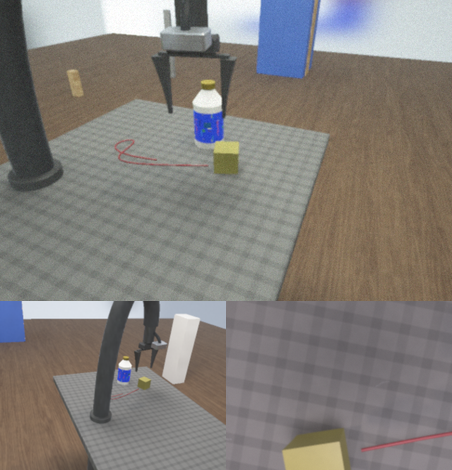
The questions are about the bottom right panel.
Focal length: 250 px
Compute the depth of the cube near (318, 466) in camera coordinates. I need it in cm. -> Approximately 21 cm.
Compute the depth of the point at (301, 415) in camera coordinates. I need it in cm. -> Approximately 25 cm.
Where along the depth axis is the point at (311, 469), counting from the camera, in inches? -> Approximately 8 in.
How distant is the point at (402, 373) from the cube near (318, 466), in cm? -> Approximately 12 cm.
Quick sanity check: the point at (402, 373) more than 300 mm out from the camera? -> No.
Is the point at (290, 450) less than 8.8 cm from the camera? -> No.
